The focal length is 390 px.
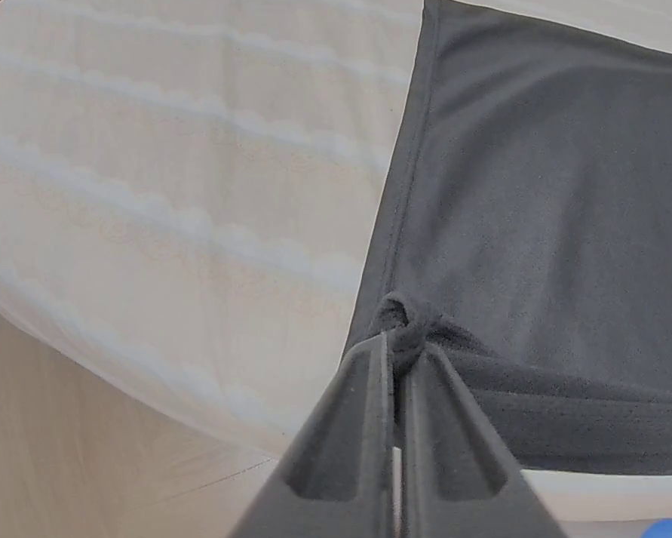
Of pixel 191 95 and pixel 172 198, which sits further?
pixel 191 95

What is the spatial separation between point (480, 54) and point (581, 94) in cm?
8.7

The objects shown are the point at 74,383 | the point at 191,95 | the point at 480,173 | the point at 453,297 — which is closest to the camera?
the point at 453,297

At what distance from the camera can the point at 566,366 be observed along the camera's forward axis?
177 mm

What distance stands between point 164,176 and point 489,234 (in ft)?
0.634

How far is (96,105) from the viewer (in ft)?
0.821

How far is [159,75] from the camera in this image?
0.853ft

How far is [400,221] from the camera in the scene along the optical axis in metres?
0.214

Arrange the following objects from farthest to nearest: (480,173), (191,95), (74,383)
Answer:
(74,383) → (191,95) → (480,173)

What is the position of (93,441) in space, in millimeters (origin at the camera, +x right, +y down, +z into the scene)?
(-373, 283, 574)

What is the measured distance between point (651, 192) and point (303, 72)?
26.2 centimetres

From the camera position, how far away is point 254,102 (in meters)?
0.249

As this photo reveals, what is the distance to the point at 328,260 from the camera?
210mm

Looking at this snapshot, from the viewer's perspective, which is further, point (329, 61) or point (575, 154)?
point (329, 61)

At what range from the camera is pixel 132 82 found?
0.847ft

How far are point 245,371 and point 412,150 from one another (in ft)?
0.511

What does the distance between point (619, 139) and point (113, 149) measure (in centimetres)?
35.3

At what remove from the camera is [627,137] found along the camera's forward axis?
0.226 metres

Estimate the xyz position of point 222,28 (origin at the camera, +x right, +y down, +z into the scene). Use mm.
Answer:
(-101, -190, 280)

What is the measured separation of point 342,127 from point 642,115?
0.778 ft

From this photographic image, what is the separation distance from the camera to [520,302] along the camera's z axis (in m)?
0.192

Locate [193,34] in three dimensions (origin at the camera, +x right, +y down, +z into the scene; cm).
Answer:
(-12.5, -18.3, 27.8)

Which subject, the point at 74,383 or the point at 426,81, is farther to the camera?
the point at 74,383
